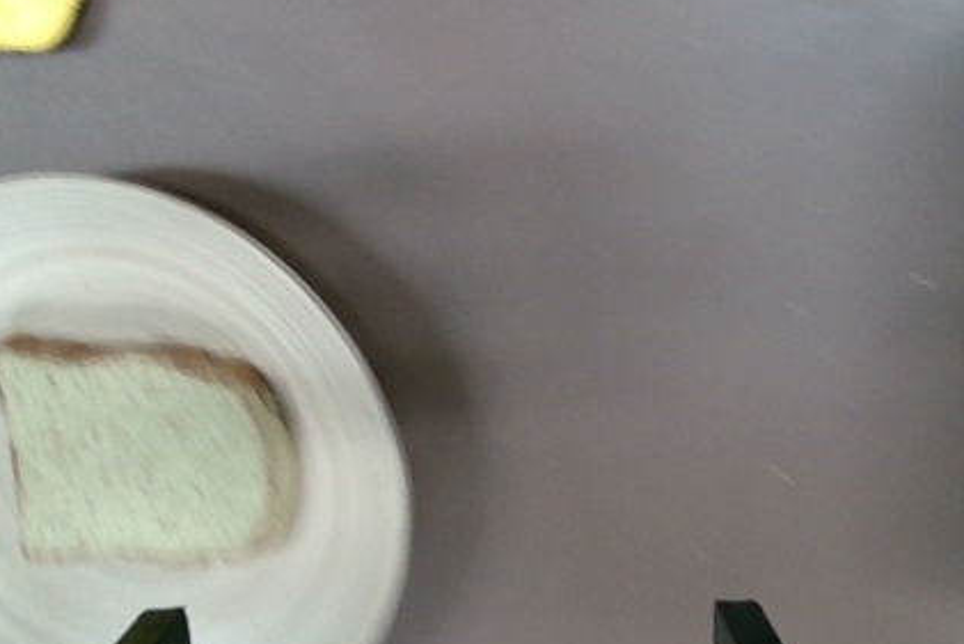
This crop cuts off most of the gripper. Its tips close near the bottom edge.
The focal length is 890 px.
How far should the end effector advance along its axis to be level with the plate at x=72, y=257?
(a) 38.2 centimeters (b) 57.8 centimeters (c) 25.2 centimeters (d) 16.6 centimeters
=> c
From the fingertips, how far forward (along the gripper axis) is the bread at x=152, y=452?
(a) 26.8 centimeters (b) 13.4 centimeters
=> a
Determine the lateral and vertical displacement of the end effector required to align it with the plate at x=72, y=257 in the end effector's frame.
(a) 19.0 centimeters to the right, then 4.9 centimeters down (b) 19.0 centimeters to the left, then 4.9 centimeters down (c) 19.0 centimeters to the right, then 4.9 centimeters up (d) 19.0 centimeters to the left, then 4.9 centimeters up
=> d
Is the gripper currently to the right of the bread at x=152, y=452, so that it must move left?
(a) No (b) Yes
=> b
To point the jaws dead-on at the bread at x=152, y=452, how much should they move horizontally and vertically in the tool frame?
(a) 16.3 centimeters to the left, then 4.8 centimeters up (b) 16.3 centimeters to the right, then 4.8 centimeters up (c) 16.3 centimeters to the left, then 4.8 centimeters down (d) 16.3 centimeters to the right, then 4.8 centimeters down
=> c
